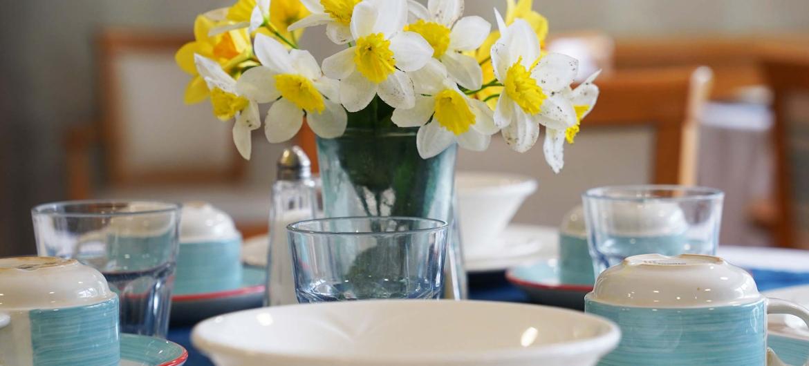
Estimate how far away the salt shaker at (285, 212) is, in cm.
148.2
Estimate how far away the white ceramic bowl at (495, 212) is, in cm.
168.2
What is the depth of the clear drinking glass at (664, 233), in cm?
147.4
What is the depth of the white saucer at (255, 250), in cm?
176.1
